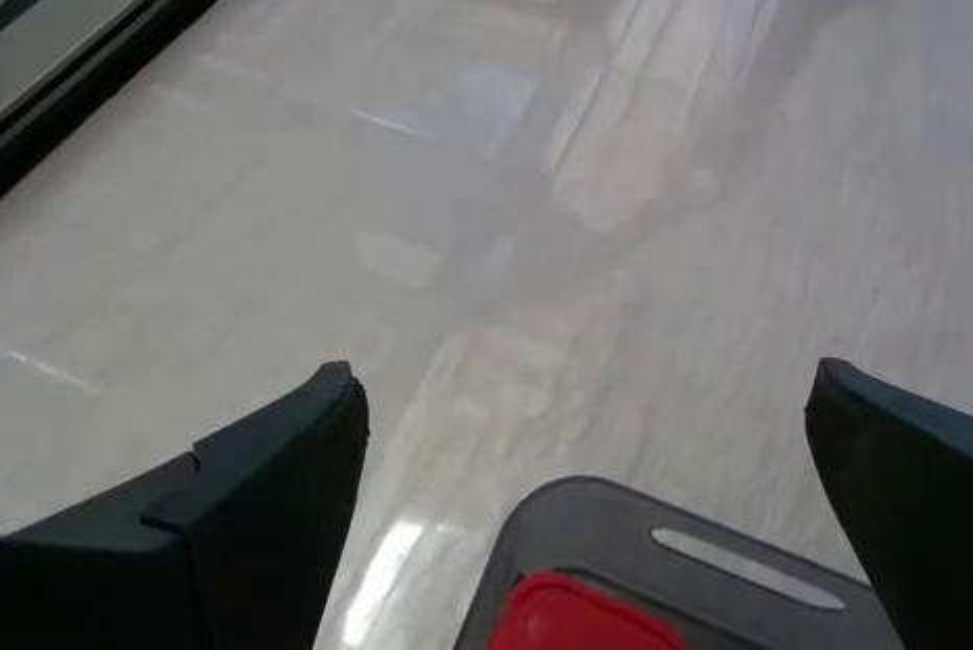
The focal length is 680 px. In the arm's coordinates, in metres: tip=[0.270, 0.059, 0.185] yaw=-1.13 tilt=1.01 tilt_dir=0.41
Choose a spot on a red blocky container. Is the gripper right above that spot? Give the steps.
Red blocky container: at (568, 615)
Where the gripper would land: (544, 568)
Offset right in the picture ≈ 0.007 m
Offset up in the picture ≈ -0.012 m
Picture right, in the arm's axes = (cos(yaw), sin(yaw)) = (cos(-1.13), sin(-1.13)) = (0.427, -0.904)
Picture up, in the arm's axes = (-sin(yaw), cos(yaw)) = (0.904, 0.427)
Move = offset right · picture right + offset up · picture up = 0.007 · (0.427, -0.904) + (-0.012) · (0.904, 0.427) = (-0.008, -0.011) m
New position = tip + move = (0.270, 0.059) + (-0.008, -0.011) = (0.262, 0.048) m
Length of the move = √((-0.008)² + (-0.011)²) = 0.014 m
Lined up (within 0.02 m)? 0.014 < 0.02, so yes
